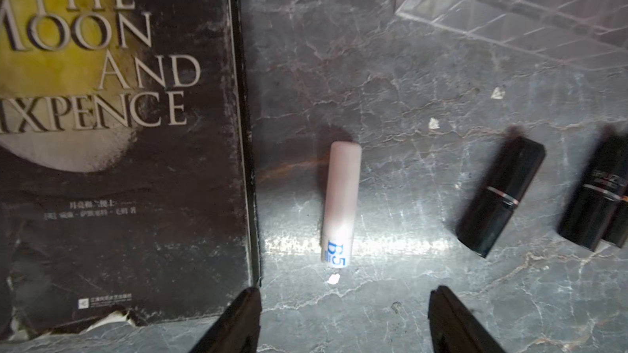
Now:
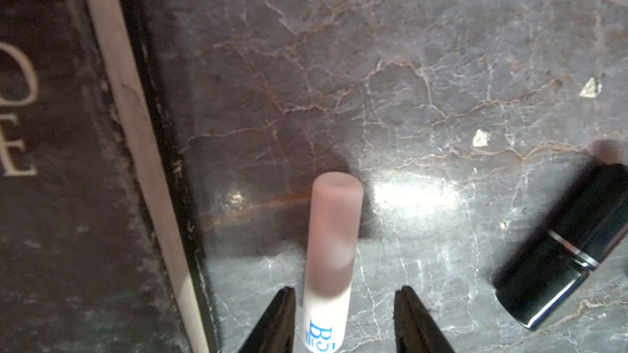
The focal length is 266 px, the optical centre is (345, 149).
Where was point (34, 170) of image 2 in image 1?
[185, 121]
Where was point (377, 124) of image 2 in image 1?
[369, 113]
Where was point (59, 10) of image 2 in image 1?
[219, 41]
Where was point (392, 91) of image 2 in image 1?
[377, 93]
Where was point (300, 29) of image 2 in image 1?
[325, 57]
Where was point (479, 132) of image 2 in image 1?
[432, 120]
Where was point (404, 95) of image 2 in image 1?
[384, 95]
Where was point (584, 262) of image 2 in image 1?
[509, 202]
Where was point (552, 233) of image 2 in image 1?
[488, 187]
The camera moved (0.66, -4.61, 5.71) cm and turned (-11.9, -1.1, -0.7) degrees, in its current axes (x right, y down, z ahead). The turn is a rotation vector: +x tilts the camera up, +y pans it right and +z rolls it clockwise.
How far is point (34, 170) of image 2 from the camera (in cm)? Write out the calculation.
Same point in image 1: (185, 121)
Lens distortion: small
Without the rotation = (185, 121) rotated by (11.9, 1.1, 0.7) degrees = (186, 62)
Disparity in x = 186 − 34 = 152 px
Pixels from centre = 186 − 345 = -159 px
Depth = (focal length × move right − pixels from centre × move ahead) ÷ disparity = (266 × 0.66 − (-159) × 5.71) ÷ 152 = (175.56 − (-907.89)) ÷ 152 = 1083.45 ÷ 152 = 7.1 cm
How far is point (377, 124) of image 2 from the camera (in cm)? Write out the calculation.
Same point in image 1: (369, 113)
Lens distortion: small
Without the rotation = (369, 113) rotated by (11.9, 1.1, 0.7) degrees = (376, 54)
Disparity in y = 54 − 124 = -70 px
Pixels from centre = 54 − 149 = -95 px
Depth = (focal length × move down − pixels from centre × move ahead) ÷ disparity = (266 × (-4.61) − (-95) × 5.71) ÷ (-70) = (-1226.26 − (-542.45)) ÷ (-70) = -683.81 ÷ (-70) = 9.8 cm
